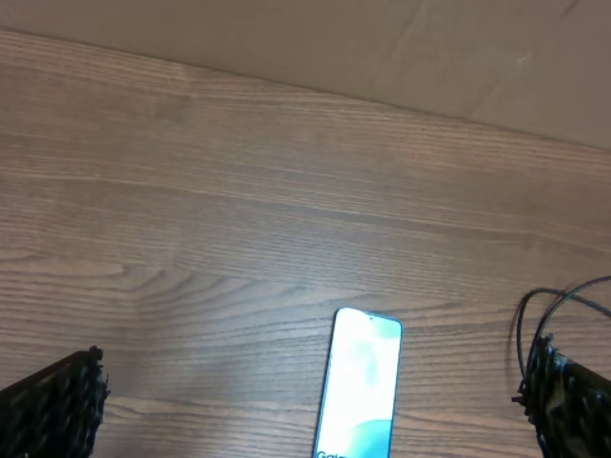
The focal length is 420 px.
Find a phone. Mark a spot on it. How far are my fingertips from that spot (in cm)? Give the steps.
Where the fingertips would meet: pixel (300, 376), depth ≈ 9.5 cm
Phone: pixel (355, 428), depth ≈ 40.7 cm
Forward = object depth - fingertip depth = 40.7 - 9.5 = 31.2 cm
Right of the fingertips ≈ 5.2 cm
Down from the fingertips ≈ 16.2 cm
Straight-line distance = sqrt(forward^2 + right^2 + down^2) = sqrt(31.2^2 + 5.2^2 + 16.2^2) = 35.5 cm
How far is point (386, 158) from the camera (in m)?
0.524
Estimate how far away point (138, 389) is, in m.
0.381
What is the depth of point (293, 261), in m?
0.454
